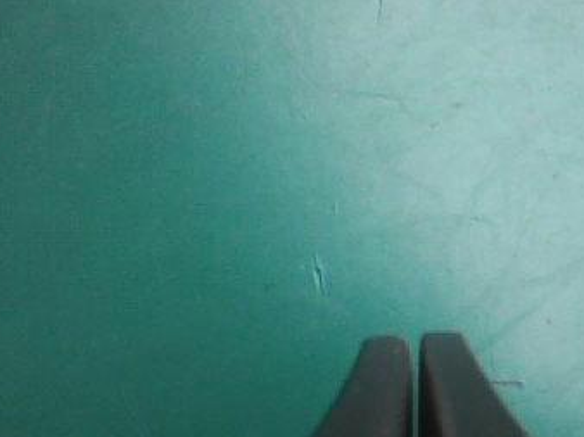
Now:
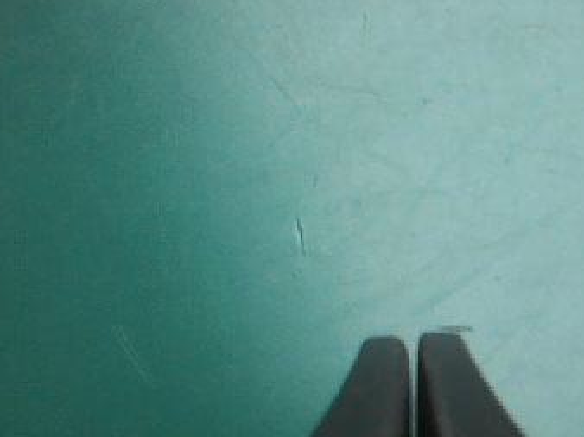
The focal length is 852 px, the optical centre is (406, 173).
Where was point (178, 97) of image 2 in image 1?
[164, 114]
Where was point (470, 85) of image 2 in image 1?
[511, 82]
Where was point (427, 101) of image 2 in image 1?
[459, 104]
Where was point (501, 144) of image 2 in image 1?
[550, 154]
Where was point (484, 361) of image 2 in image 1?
[536, 419]
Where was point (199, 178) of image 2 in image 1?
[194, 213]
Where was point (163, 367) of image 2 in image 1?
out of view
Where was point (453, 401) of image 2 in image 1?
on the gripper
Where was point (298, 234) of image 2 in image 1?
[313, 275]
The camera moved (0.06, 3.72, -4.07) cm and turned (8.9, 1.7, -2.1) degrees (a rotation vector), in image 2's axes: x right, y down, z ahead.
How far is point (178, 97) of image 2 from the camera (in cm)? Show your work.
Match in image 1: (164, 114)
Lens distortion: small
Corrected for the turn = (164, 114) rotated by (-8.9, -1.7, 2.1) degrees = (136, 237)
Shift in y = 237 - 97 = 140 px
Pixels from centre = 237 - 173 = 64 px
Depth = (focal length * move down - pixels from centre * move ahead) / shift = (852 * 3.72 - 64 * (-4.07)) / 140 = (3169.44 - (-260.48)) / 140 = 3429.92 / 140 = 24.5 cm
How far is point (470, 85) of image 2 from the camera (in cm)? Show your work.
Match in image 1: (511, 82)
Lens distortion: small
Corrected for the turn = (511, 82) rotated by (-8.9, -1.7, 2.1) degrees = (486, 218)
Shift in y = 218 - 85 = 133 px
Pixels from centre = 218 - 173 = 45 px
Depth = (focal length * move down - pixels from centre * move ahead) / shift = (852 * 3.72 - 45 * (-4.07)) / 133 = (3169.44 - (-183.15)) / 133 = 3352.59 / 133 = 25.2 cm
